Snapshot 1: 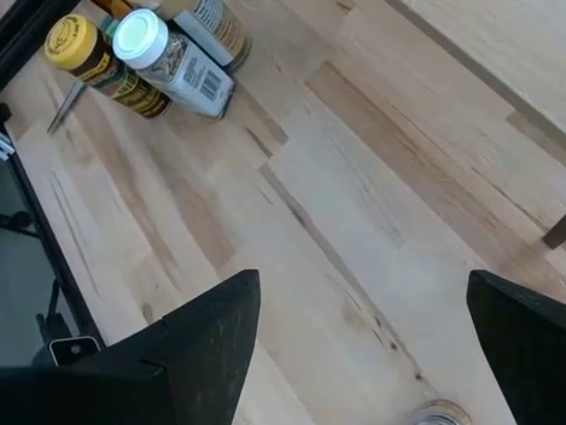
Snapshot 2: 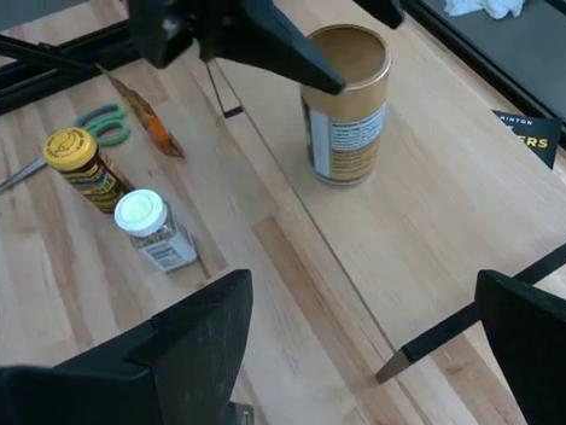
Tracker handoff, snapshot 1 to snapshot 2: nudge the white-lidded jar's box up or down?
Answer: down
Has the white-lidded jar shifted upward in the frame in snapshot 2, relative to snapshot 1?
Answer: no
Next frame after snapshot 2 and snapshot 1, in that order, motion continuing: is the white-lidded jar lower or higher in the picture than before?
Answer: higher
